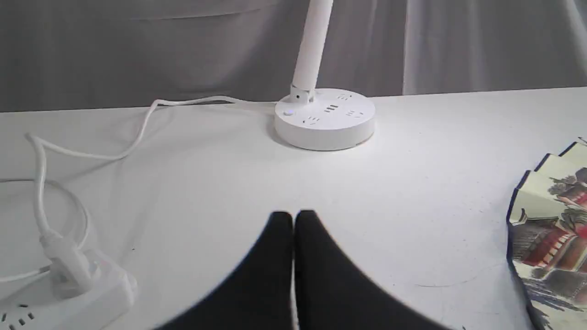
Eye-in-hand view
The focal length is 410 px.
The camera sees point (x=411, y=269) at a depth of 36.5 cm.
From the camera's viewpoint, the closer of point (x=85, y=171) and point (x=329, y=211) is point (x=329, y=211).
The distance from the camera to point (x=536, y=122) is 60.0 cm.
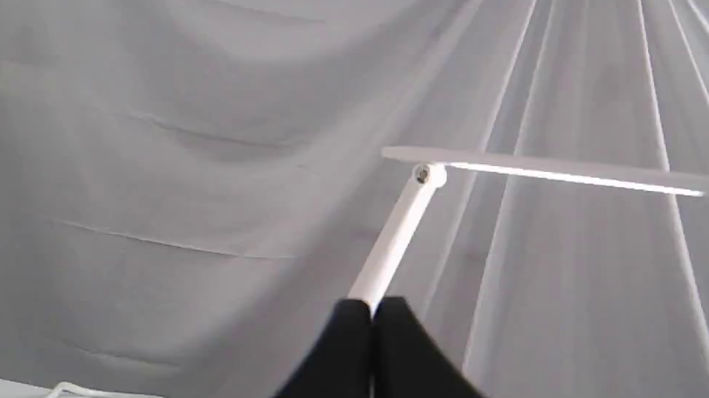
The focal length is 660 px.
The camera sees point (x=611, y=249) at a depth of 147.4 cm.
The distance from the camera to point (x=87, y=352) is 144.8 cm.
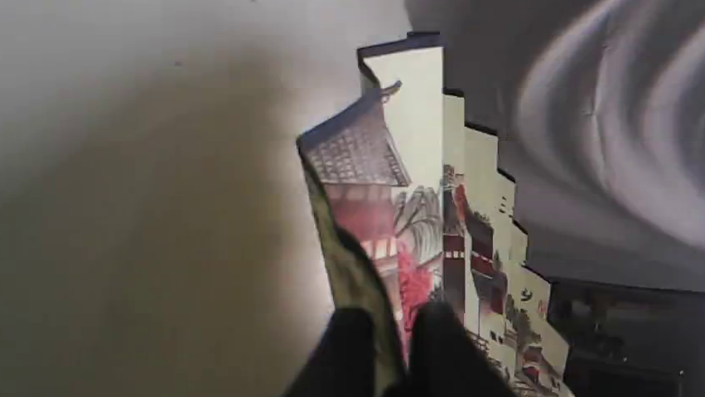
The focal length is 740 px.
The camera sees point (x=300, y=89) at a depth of 32.2 cm.
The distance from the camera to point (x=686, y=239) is 263.4 cm.
